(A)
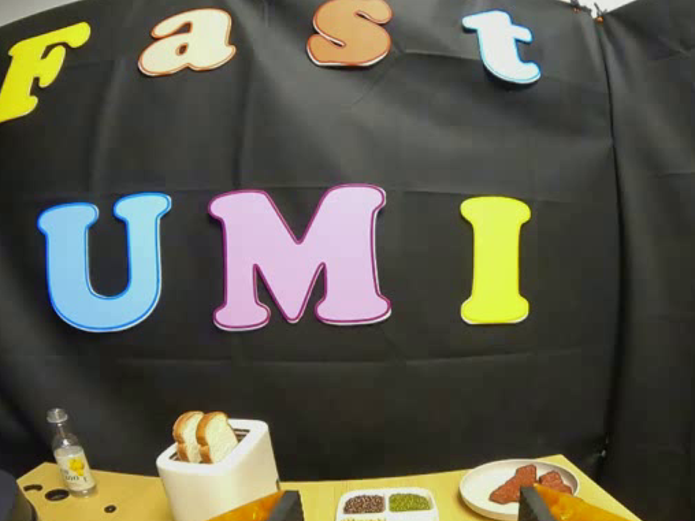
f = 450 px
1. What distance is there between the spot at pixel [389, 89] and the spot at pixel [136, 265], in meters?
Roughly 0.716 metres.
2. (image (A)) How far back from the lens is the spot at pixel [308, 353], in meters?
Its depth is about 0.880 metres.
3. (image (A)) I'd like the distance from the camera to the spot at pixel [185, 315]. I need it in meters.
Estimated at 0.857 metres.
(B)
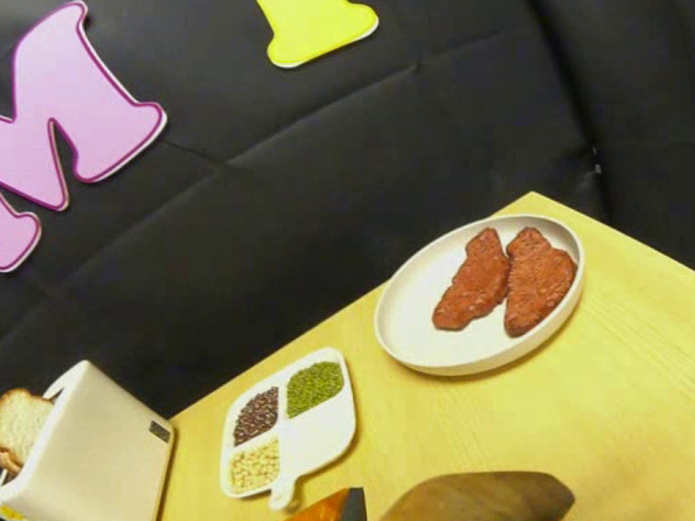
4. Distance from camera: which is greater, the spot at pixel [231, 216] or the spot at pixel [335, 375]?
The spot at pixel [231, 216].
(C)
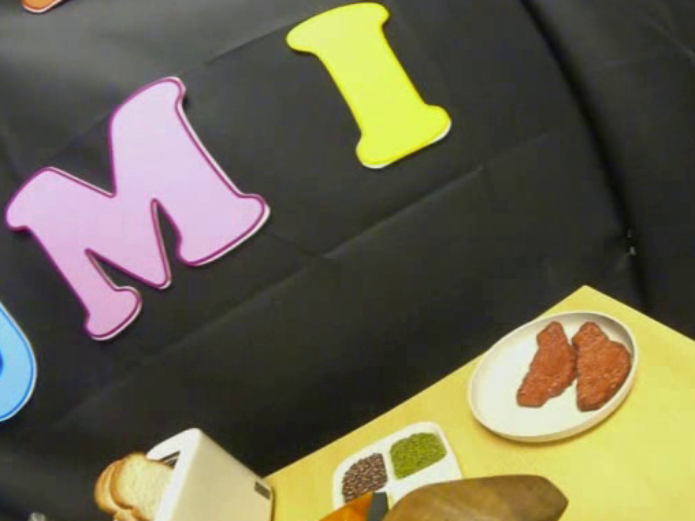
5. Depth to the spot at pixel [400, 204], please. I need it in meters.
Around 0.696 metres.
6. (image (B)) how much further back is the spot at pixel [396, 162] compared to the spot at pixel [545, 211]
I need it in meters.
Estimated 0.168 metres.
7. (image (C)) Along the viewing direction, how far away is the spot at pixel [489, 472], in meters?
The spot at pixel [489, 472] sits about 0.394 metres away.
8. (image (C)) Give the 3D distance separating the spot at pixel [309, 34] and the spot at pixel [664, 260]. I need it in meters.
Estimated: 0.832 metres.
